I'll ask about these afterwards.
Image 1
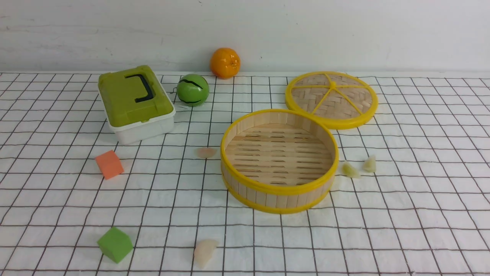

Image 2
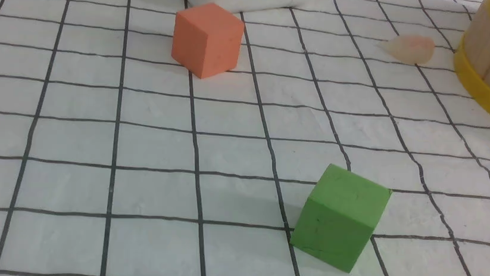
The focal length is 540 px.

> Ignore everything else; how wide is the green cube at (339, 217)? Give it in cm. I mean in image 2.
3.6
